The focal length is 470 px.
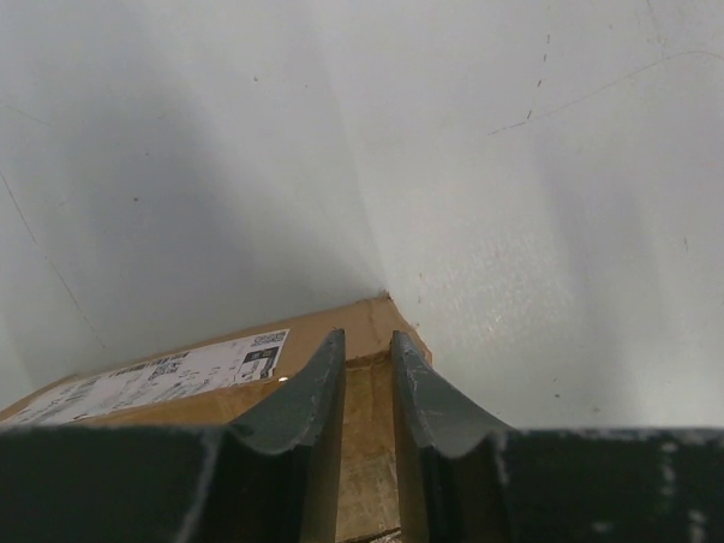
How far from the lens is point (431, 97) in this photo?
267 mm

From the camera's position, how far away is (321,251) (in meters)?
0.271

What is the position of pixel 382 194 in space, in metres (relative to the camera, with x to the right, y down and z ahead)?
(0.012, -0.044, 0.270)

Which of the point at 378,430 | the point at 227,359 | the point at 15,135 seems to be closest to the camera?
the point at 378,430

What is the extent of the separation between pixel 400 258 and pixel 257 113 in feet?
0.378

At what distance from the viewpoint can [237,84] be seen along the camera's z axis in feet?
0.868

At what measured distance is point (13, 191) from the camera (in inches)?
10.45

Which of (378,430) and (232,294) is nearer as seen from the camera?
(378,430)

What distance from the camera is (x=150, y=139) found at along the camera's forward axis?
0.265m

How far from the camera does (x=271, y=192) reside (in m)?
0.268

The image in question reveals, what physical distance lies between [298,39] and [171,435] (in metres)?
0.271

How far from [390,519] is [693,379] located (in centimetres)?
23.7

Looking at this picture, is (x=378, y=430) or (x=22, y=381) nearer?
(x=378, y=430)

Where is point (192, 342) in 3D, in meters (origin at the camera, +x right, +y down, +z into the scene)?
(-0.098, 0.041, 0.273)

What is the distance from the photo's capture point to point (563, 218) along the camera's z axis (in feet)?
0.893

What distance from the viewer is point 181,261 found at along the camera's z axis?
0.270m

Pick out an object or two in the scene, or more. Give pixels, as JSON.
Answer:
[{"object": "white shipping label", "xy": [166, 375]}]

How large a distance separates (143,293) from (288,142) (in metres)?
0.120
